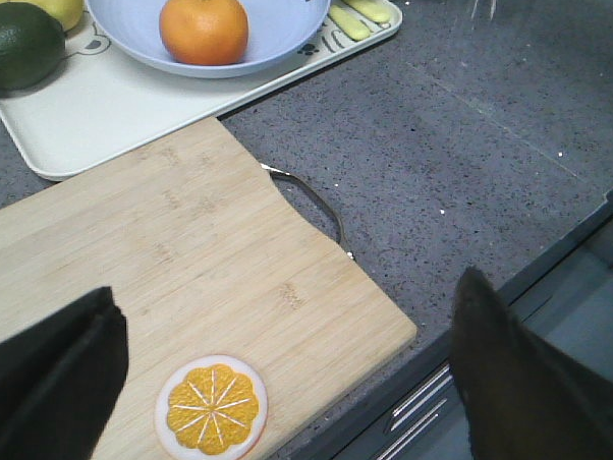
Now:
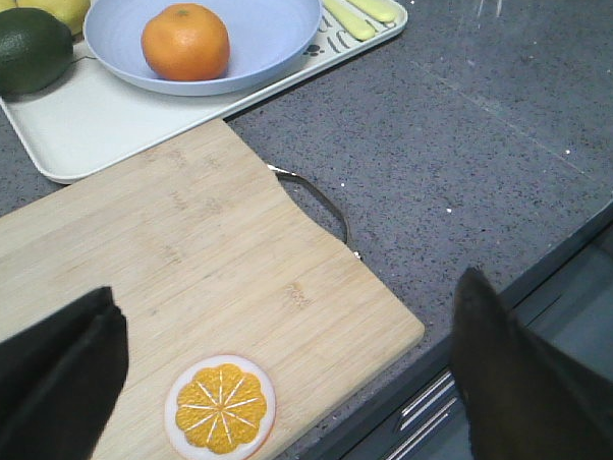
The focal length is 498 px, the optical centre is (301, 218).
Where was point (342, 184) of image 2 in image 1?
[336, 184]
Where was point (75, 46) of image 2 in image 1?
[68, 41]
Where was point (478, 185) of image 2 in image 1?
[471, 187]
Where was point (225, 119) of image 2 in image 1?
[219, 118]
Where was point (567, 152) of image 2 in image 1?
[559, 154]
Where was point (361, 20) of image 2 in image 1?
[357, 20]
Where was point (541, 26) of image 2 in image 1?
[534, 29]
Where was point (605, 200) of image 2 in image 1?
[597, 203]
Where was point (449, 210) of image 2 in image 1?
[442, 211]
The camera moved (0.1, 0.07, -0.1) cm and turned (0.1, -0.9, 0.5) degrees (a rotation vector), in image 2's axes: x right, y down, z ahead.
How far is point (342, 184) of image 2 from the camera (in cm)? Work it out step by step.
Same point in image 1: (336, 184)
Lens distortion: small
Without the rotation = (336, 184) rotated by (-0.1, 0.9, -0.5) degrees = (344, 184)
Shift in x = 344 - 342 = 2 px, too small to triangulate
Depth ≈ 38.3 cm
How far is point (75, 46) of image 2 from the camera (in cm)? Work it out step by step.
Same point in image 1: (68, 41)
Lens distortion: small
Without the rotation = (68, 41) rotated by (-0.1, 0.9, -0.5) degrees = (76, 45)
Shift in x = 76 - 75 = 1 px, too small to triangulate
Depth ≈ 50.6 cm
